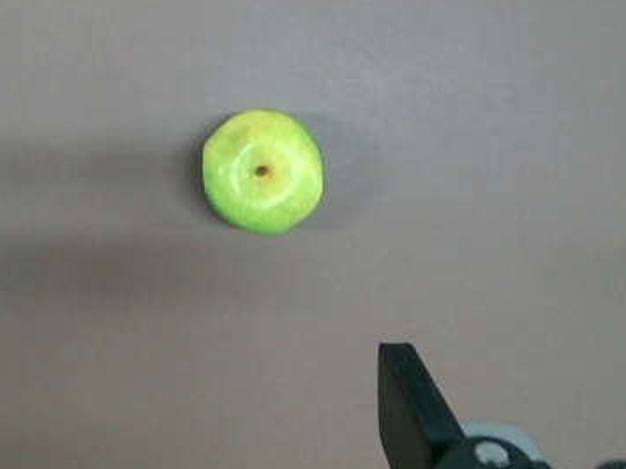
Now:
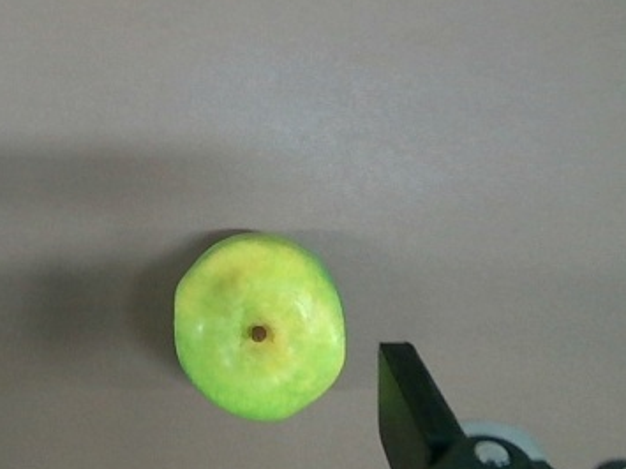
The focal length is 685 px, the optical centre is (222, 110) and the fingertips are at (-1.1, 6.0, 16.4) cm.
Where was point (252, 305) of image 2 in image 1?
[257, 150]
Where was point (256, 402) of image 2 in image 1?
[260, 216]
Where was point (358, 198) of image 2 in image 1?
[337, 89]
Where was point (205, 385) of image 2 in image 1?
[223, 205]
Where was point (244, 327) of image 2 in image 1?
[251, 166]
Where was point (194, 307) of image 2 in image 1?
[216, 152]
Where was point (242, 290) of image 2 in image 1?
[250, 140]
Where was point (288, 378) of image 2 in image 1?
[282, 200]
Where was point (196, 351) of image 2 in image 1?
[217, 181]
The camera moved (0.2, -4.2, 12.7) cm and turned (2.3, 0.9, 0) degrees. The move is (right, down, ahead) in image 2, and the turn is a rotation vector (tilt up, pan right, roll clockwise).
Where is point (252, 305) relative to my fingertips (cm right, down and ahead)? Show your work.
Same point in image 1: (257, 150)
Lens distortion: small
With the camera's turn undone = (257, 150) rotated by (-2.3, -0.9, 0) degrees = (246, 178)
Parallax in y = 178 - 305 = -127 px
Pixels from centre = 178 - 110 = 68 px
Depth = (focal length · move down - pixels from centre · move ahead) / parallax = (685 · (-4.2) - 68 · 12.7) / (-127) = (-2877 - 863.6) / (-127) = -3740.6 / (-127) = 29.5 cm
Right of the camera = (x - centre x) · depth / focal length = (252 - 222) · 29.5 / 685 = 1.3 cm
Down from the camera = (y - centre y) · depth / focal length = (305 - 110) · 29.5 / 685 = 8.4 cm
Offset = (right, down, depth) - fingertips = (1.3, 8.4, 29.5) - (-1.1, 6.0, 16.4) = (2.4, 2.4, 13.1) cm
Would the fingertips close on that exact spot? no
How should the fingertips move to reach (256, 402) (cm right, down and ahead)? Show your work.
Same point in image 1: (260, 216)
Lens distortion: small
With the camera's turn undone = (260, 216) rotated by (-2.3, -0.9, 0) degrees = (249, 244)
Parallax in y = 244 - 402 = -158 px
Pixels from centre = 244 - 110 = 134 px
Depth = (focal length · move down - pixels from centre · move ahead) / parallax = (685 · (-4.2) - 134 · 12.7) / (-158) = (-2877 - 1701.8) / (-158) = -4578.8 / (-158) = 29.0 cm
Right of the camera = (x - centre x) · depth / focal length = (256 - 222) · 29.0 / 685 = 1.4 cm
Down from the camera = (y - centre y) · depth / focal length = (402 - 110) · 29.0 / 685 = 12.4 cm
Offset = (right, down, depth) - fingertips = (1.4, 12.4, 29.0) - (-1.1, 6.0, 16.4) = (2.5, 6.4, 12.6) cm
Would the fingertips close on that exact spot? no
